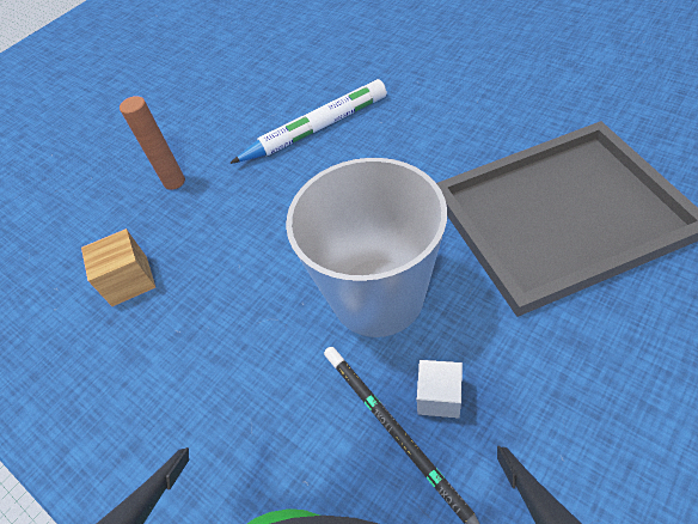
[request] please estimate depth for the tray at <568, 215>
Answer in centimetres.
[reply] Approx. 35.8 cm.
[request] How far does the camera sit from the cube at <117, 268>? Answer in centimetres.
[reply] Approx. 34.3 cm.
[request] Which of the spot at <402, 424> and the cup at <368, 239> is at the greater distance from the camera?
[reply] The cup at <368, 239>.
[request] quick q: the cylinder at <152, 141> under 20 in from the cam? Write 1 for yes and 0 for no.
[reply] 1
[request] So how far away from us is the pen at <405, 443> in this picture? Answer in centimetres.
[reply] Approx. 27.8 cm.
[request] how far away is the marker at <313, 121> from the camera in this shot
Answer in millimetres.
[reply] Approx. 435 mm.
